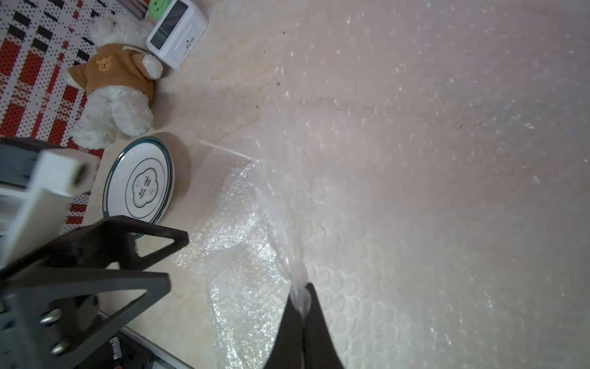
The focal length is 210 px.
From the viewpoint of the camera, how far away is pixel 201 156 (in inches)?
16.35

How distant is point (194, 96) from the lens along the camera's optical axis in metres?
0.47

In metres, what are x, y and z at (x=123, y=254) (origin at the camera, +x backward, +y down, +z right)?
(-0.232, 0.075, -0.193)

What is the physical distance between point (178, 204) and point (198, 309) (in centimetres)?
18.5

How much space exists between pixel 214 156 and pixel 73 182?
0.24m

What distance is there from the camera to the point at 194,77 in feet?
1.57

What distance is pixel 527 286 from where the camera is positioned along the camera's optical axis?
21.7 cm

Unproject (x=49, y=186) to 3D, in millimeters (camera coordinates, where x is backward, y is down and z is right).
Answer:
(-155, 3, -185)

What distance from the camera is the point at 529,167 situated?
0.776ft

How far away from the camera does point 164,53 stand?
46.7 centimetres

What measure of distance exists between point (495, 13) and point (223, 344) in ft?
1.94

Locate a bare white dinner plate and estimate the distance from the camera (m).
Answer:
[140, 182], 0.454 m

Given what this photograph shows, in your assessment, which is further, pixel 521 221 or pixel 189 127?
pixel 189 127

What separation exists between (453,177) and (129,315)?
0.35 m

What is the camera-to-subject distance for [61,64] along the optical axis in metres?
0.52

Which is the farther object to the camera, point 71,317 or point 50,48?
point 50,48

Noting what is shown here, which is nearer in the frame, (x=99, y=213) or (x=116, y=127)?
(x=116, y=127)

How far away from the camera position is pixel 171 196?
40.7 centimetres
